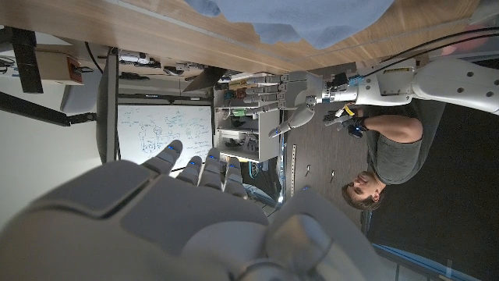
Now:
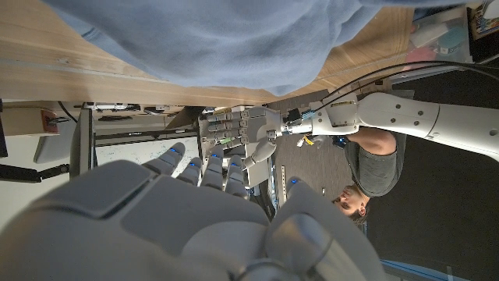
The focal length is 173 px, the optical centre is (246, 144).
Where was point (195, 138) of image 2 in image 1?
[208, 107]
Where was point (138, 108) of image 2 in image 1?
[158, 66]
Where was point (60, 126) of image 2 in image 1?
[84, 76]
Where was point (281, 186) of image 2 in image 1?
[289, 165]
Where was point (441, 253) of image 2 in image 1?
[445, 246]
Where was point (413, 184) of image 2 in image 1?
[430, 177]
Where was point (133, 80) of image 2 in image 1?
[165, 22]
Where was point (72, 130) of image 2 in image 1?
[94, 83]
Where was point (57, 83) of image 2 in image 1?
[90, 17]
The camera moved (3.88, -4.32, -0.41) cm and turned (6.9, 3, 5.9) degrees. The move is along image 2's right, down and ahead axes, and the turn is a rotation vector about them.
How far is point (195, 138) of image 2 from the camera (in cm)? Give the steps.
In image 1: (208, 107)
Lens distortion: small
With the camera's turn undone = (208, 107) rotated by (-6.9, -3, -5.9) degrees = (197, 132)
Disparity in y = 132 - 138 = -6 px, too small to triangulate
Depth ≈ 234.3 cm
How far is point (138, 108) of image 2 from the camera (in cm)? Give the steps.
In image 1: (158, 66)
Lens distortion: small, but non-square pixels can throw off triangulation
Depth ≈ 95.8 cm
